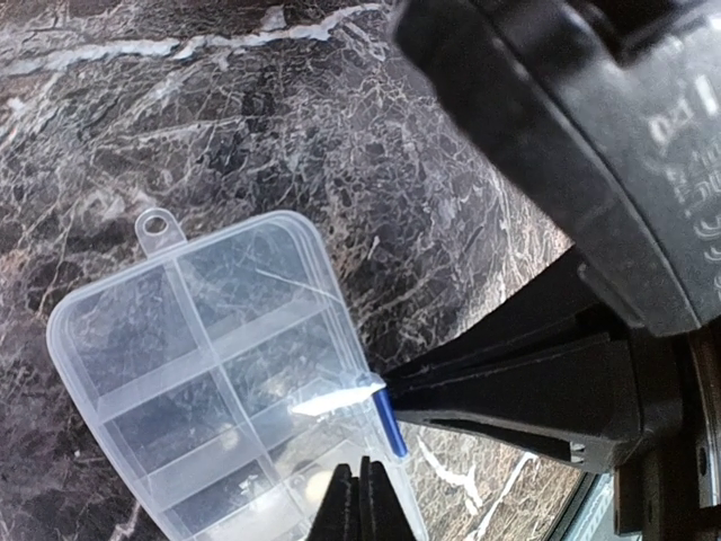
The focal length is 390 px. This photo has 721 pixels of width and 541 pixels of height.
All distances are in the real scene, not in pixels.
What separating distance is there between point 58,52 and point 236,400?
110 millimetres

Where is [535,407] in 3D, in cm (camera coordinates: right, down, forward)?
(4.0, 3.0, 7.5)

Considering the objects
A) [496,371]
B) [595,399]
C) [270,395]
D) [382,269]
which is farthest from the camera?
[382,269]

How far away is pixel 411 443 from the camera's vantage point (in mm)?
136

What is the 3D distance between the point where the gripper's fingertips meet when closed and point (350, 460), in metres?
0.03

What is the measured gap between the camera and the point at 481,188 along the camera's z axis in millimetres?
161

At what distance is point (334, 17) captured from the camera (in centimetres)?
12.1

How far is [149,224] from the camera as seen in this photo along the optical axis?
89mm

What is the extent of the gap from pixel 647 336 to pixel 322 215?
0.306ft

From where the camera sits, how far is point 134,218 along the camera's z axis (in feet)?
0.28

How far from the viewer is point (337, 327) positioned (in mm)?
120

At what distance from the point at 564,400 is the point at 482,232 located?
102mm

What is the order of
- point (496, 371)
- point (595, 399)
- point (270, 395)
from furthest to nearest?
point (270, 395) > point (496, 371) > point (595, 399)

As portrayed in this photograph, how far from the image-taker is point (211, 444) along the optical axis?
9.6 cm

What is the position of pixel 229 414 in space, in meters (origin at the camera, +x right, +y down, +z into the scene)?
(-0.034, 0.040, 0.100)

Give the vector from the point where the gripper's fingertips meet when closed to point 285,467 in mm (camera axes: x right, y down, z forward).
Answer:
(-23, 6, 16)

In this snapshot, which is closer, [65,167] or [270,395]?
[65,167]

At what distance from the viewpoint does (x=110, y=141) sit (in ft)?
0.27

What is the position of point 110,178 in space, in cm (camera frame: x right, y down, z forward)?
(-6.0, -2.4, 8.3)

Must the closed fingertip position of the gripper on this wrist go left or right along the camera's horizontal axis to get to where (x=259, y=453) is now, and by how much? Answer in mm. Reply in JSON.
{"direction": "left", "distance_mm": 29}

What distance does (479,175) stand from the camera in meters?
0.16

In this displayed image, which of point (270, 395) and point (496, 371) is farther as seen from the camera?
point (270, 395)

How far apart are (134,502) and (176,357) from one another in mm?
44

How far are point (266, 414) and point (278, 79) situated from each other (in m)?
0.10

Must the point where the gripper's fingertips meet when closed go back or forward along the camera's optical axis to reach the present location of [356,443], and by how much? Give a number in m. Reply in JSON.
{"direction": "forward", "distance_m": 0.029}
